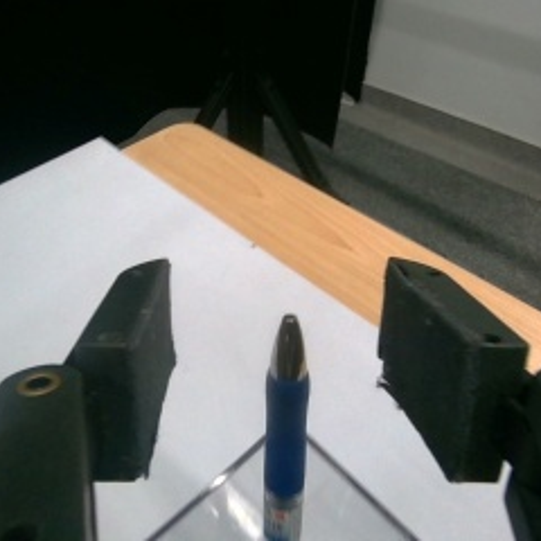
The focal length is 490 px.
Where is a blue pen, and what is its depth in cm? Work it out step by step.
Pixel: (289, 384)
Edges: (267, 427), (306, 428)
Apparent span = sqrt((306 - 267)**2 + (428 - 427)**2) = 39 px
Physical span ~ 1.0 cm
Distance from the camera = focal length * physical span / apparent span = 490 * 1.0 / 39 = 12.6 cm
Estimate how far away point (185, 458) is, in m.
0.242
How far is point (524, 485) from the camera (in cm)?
6.7
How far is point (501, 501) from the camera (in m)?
0.224
